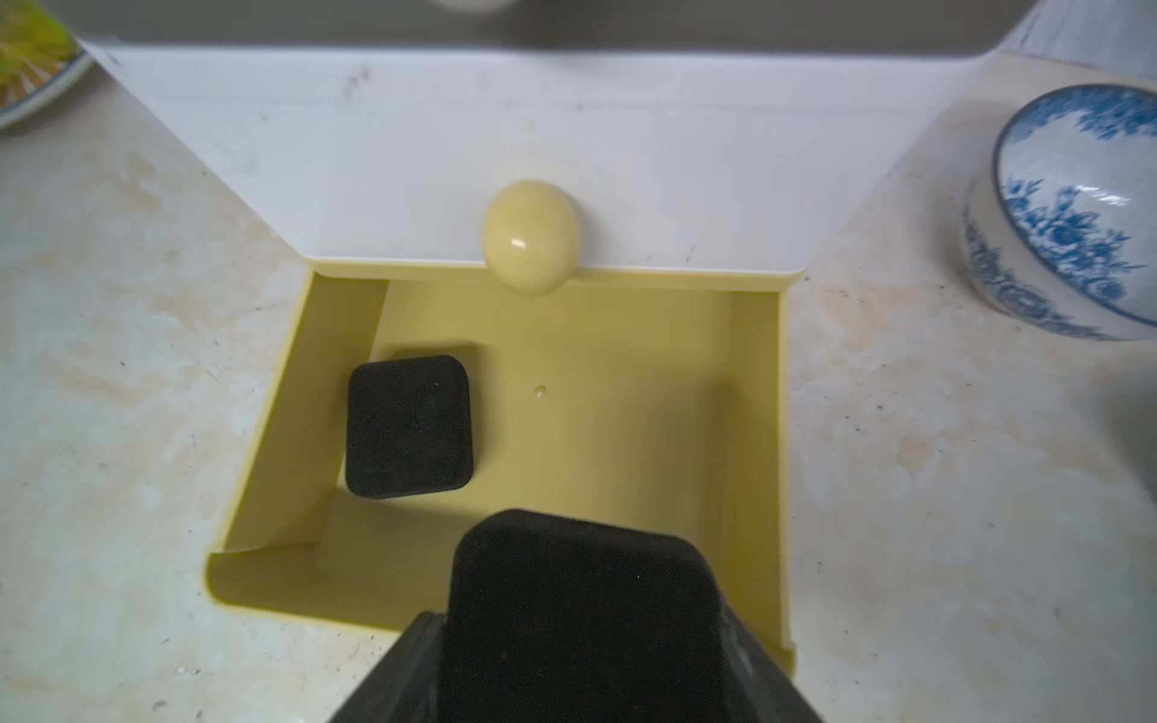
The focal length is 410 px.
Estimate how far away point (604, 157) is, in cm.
10.1
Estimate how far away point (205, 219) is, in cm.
24.6
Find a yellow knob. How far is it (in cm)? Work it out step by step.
Pixel: (532, 222)
Opposite edges: (482, 237), (580, 237)
Size in the image = 580 - 482 = 98 px
True size: about 2.7 cm
Distance = focal length * true size / size in the image = 410 * 2.7 / 98 = 11.3 cm
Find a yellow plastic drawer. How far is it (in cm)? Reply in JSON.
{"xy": [628, 395], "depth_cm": 20.7}
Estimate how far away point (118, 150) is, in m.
0.262
